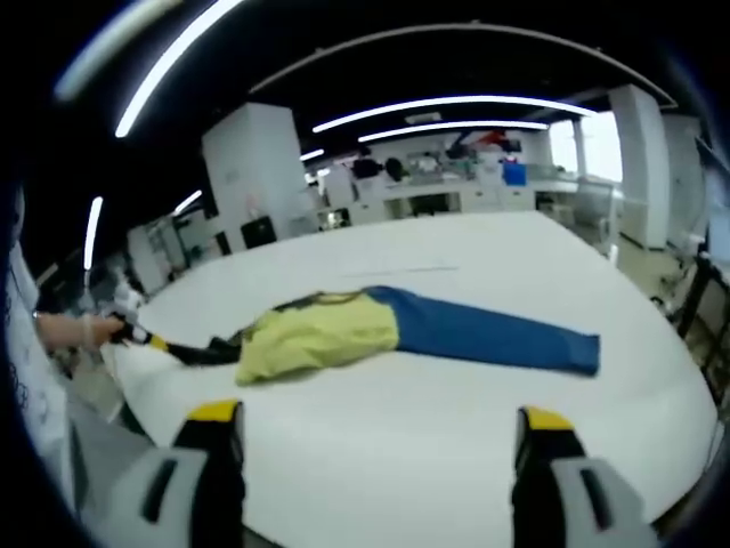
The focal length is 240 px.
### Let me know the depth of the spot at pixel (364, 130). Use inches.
200.1

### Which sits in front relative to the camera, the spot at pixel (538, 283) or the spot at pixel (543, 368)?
spot at pixel (543, 368)

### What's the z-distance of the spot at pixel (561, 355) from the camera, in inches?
9.6

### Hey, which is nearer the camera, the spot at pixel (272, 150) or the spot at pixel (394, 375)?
spot at pixel (394, 375)

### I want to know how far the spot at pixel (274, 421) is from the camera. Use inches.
10.4

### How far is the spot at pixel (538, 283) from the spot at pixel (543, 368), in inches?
9.3

